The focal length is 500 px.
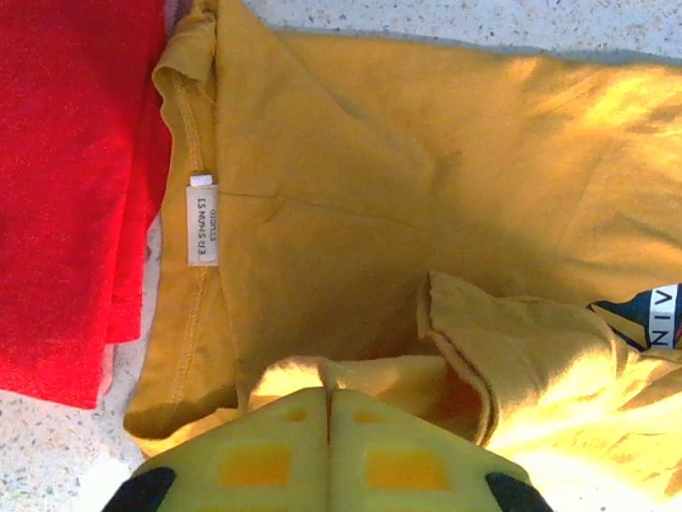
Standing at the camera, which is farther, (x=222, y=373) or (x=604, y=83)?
(x=604, y=83)

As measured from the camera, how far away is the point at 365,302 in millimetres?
261

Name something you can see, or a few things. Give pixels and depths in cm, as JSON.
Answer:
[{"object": "white neck label", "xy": [202, 219], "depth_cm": 24.0}, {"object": "red t-shirt", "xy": [31, 148], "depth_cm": 18.2}, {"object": "dark-blue-and-white logo", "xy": [659, 313], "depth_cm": 30.4}, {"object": "mustard-yellow t-shirt", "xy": [424, 148], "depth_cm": 26.6}]

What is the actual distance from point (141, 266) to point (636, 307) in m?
0.28

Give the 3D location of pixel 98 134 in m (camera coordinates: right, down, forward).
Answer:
(-0.096, -0.048, 0.189)

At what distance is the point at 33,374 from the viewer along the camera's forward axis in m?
0.20

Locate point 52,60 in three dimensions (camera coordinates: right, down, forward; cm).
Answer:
(-11.1, -7.5, 18.1)

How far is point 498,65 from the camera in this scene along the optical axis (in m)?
0.27

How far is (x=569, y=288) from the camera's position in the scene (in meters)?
0.29

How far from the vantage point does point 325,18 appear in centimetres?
25.0

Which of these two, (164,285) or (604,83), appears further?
(604,83)

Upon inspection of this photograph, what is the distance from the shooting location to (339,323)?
0.26m

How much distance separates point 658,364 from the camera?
0.926ft

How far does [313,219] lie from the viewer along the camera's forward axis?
0.25 meters

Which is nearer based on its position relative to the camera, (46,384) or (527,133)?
(46,384)

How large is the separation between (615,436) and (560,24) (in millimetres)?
236

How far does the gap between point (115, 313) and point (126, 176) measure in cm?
5.7
